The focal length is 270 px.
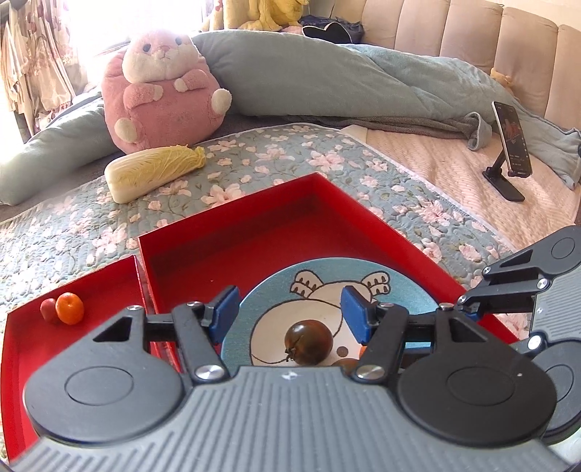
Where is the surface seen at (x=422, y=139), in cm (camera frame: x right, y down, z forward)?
(33.6, -22.8, 61.1)

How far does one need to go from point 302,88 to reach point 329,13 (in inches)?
61.04

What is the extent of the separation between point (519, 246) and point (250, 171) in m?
0.485

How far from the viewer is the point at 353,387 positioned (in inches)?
1.97

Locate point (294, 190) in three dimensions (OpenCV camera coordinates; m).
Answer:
(0.004, -0.047, 0.336)

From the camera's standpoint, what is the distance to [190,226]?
0.919 feet

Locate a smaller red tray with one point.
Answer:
(45, 348)

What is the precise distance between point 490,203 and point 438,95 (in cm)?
41.4

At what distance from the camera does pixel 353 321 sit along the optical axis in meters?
0.119

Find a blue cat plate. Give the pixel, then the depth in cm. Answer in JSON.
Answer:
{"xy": [407, 287], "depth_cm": 24.7}

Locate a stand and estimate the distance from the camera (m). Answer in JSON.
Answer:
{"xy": [504, 186], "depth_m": 0.445}

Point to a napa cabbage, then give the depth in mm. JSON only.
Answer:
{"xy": [156, 174], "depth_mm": 433}

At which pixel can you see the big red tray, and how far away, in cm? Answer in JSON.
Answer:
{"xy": [254, 232], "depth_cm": 33.3}

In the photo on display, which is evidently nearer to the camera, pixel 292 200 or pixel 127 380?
pixel 127 380

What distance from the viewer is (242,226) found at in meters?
0.319

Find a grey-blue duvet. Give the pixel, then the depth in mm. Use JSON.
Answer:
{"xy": [327, 84], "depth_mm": 631}

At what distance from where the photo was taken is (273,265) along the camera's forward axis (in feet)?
0.997

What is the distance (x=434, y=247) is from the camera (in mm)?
316

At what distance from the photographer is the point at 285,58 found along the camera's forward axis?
2.054ft

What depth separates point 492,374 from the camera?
0.145 ft

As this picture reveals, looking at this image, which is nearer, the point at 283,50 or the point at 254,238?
the point at 254,238

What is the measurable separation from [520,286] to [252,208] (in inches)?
10.86

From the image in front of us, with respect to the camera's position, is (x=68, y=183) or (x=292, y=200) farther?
(x=68, y=183)
